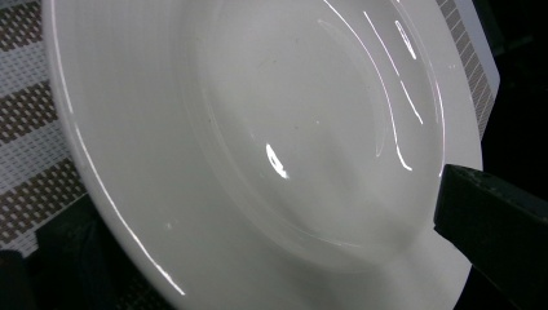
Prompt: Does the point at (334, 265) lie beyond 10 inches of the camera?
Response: No.

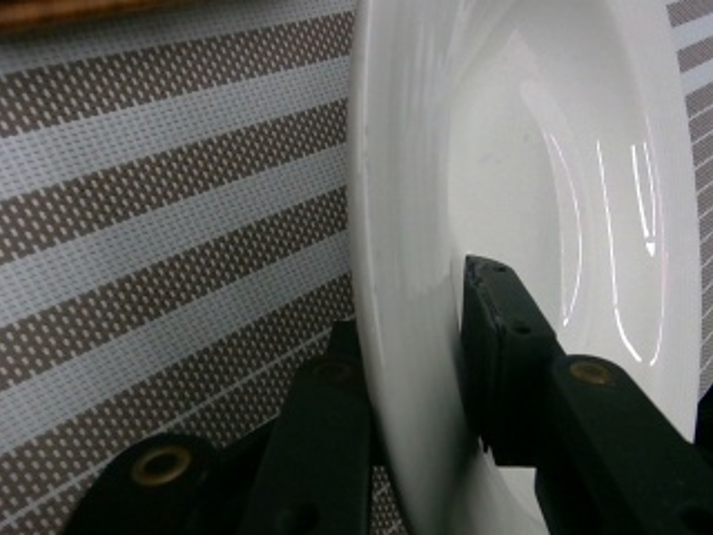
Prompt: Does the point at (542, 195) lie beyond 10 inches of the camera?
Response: No.

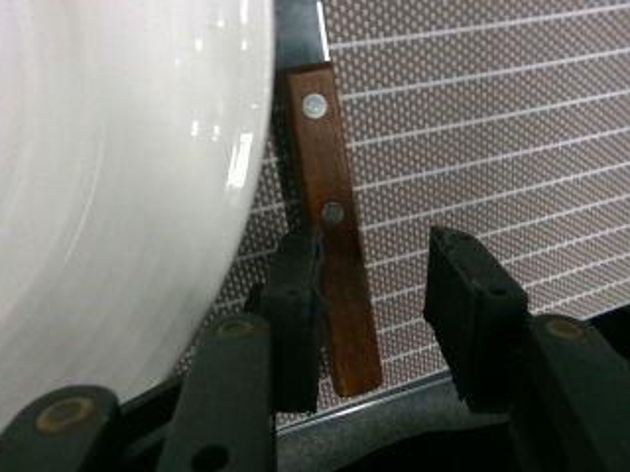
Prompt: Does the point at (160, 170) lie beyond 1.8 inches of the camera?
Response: Yes.

